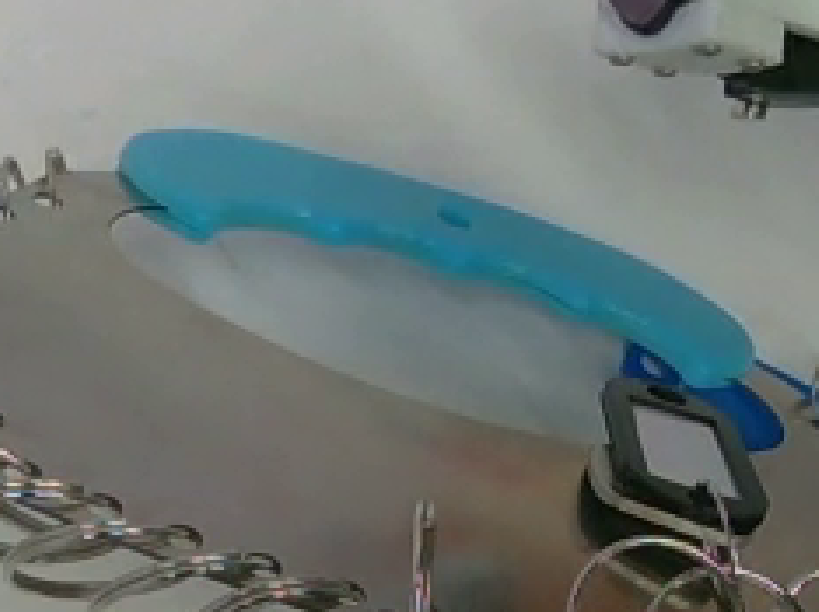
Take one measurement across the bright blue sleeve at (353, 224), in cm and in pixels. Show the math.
Physical span: about 11.2 cm
Edge pixels: (120, 156), (751, 342)
Apparent span = sqrt((751 - 120)^2 + (342 - 156)^2) = 658 px
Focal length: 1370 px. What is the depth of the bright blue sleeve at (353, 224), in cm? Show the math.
Depth = focal length * physical span / apparent span = 1370 * 11.2 / 658 = 23.3 cm
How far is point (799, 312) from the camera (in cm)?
26.0
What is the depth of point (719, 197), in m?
0.265
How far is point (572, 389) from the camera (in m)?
0.252
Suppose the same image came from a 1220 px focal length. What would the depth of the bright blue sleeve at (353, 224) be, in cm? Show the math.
Depth = focal length * physical span / apparent span = 1220 * 11.2 / 658 = 20.8 cm
